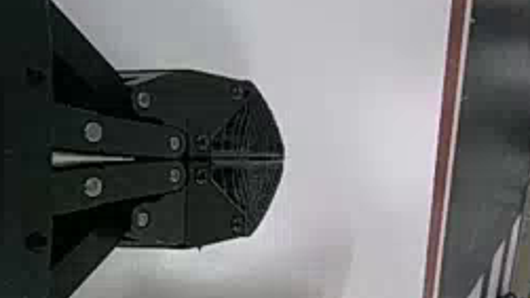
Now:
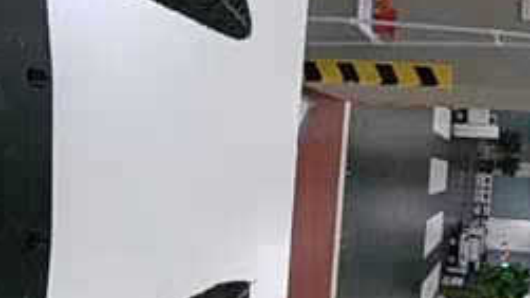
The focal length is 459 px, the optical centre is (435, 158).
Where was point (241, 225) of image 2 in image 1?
[392, 53]
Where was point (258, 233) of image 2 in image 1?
[410, 67]
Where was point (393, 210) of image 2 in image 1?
[515, 64]
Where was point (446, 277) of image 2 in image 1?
out of view
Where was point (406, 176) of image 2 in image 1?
out of view
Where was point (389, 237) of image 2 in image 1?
[508, 93]
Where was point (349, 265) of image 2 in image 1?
[468, 118]
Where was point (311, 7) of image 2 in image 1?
out of view
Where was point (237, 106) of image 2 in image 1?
out of view
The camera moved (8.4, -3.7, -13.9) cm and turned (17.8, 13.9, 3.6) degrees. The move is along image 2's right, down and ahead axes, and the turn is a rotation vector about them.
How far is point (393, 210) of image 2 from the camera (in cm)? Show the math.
In image 1: (515, 64)
Lens distortion: small
With the camera's turn undone = (515, 64) rotated by (-17.8, -13.9, -3.6) degrees = (400, 208)
Parallax in x = 400 - 393 = 7 px, too small to triangulate
Estimated depth ~ 479.6 cm
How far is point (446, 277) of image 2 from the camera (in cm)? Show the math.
In image 1: out of view, so can't triangulate
Estimated depth ~ 917.4 cm
